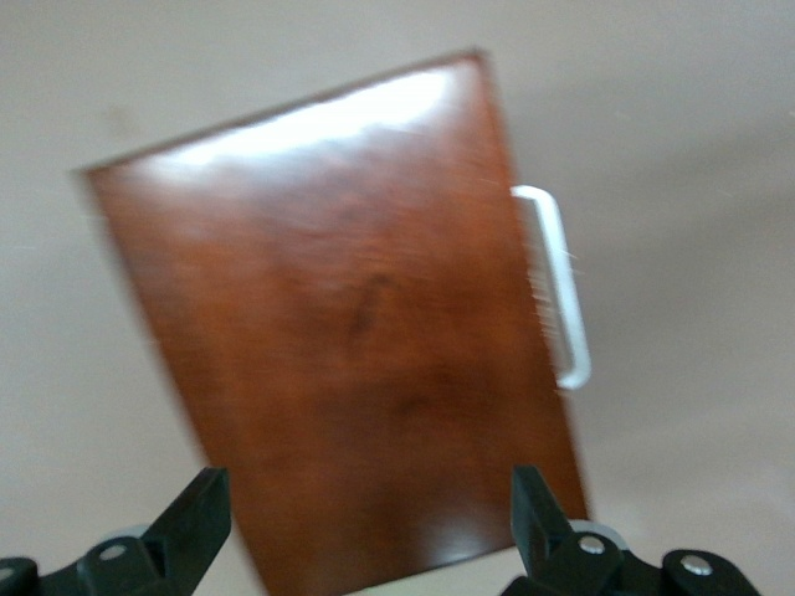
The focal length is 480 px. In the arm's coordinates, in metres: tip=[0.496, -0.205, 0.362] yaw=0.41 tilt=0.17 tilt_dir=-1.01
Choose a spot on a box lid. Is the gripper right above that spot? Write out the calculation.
Box lid: pixel (348, 322)
Spot straight below the gripper: (379, 337)
Gap right in the picture ≈ -0.019 m
Gap up in the picture ≈ 0.011 m
Picture right, in the arm's axes = (cos(yaw), sin(yaw)) = (cos(0.41), sin(0.41)) = (0.917, 0.399)
Picture up, in the arm's axes = (-sin(yaw), cos(yaw)) = (-0.399, 0.917)
Move = gap right × picture right + gap up × picture up = -0.019 × (0.917, 0.399) + 0.011 × (-0.399, 0.917) = (-0.022, 0.003) m
Target = tip + move = (0.496, -0.205) + (-0.022, 0.003) = (0.474, -0.202) m
Distance to move = √((-0.022)² + 0.003²) = 0.022 m
Lined up (within 0.02 m)? 0.022 ≥ 0.02, so no
